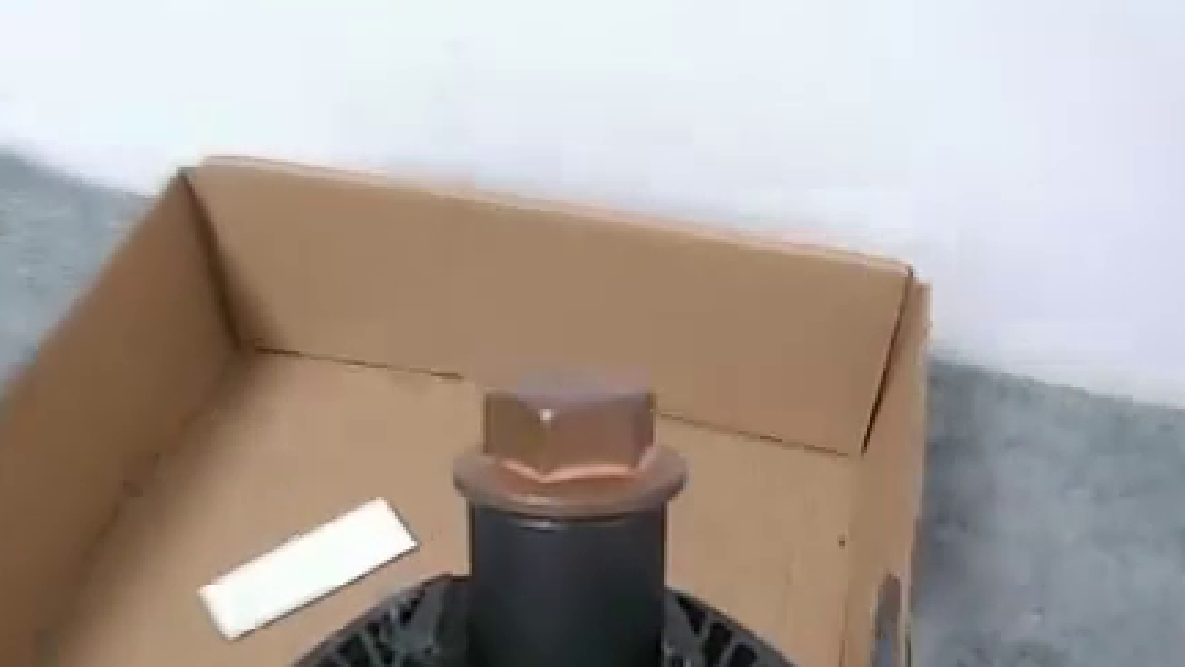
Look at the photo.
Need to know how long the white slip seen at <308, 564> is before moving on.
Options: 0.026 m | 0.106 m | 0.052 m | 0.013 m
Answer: 0.052 m
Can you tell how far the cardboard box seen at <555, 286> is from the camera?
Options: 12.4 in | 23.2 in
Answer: 12.4 in
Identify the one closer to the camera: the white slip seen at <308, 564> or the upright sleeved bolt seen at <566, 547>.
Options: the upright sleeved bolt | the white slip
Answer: the upright sleeved bolt
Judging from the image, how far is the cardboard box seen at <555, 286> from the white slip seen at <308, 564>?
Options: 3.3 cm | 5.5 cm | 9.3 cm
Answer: 9.3 cm
